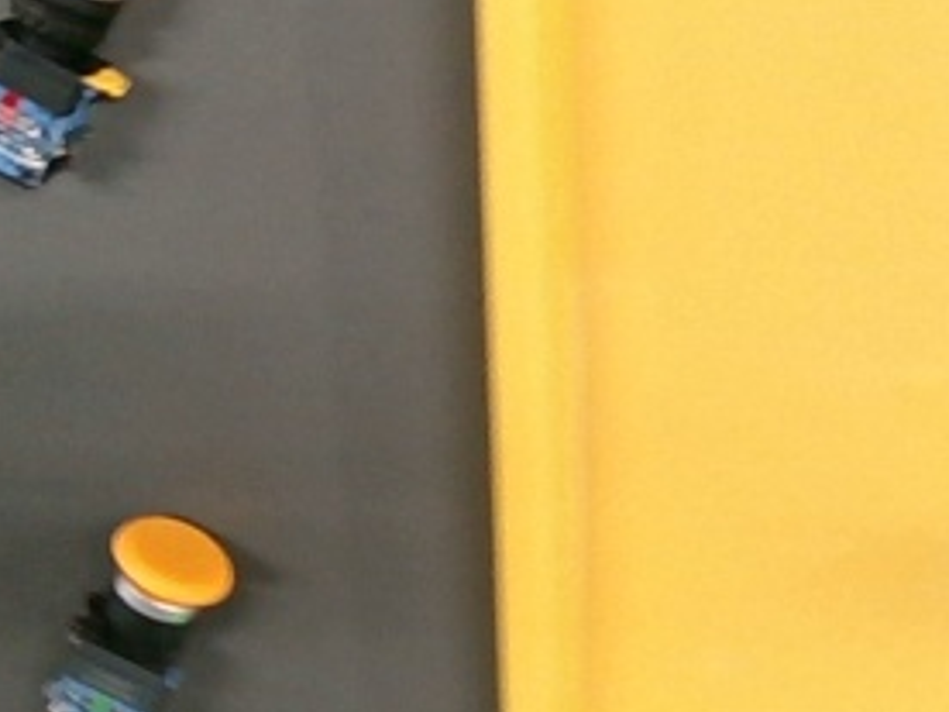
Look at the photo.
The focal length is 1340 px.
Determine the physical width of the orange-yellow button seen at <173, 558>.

3.7 cm

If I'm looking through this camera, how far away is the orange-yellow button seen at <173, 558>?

42.9 cm

